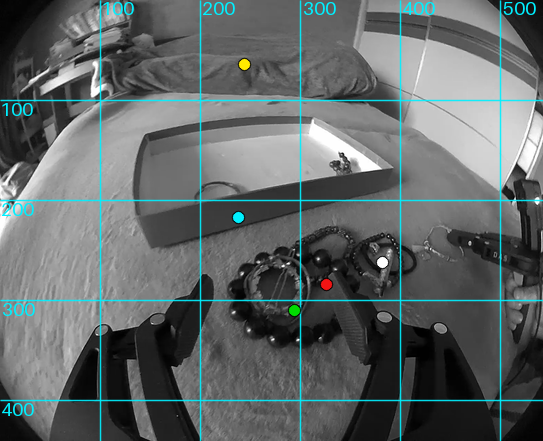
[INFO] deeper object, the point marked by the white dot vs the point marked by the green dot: point marked by the white dot
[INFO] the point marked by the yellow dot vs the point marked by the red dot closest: point marked by the red dot
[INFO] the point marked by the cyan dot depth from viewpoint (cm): 17
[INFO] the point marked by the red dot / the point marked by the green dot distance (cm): 3
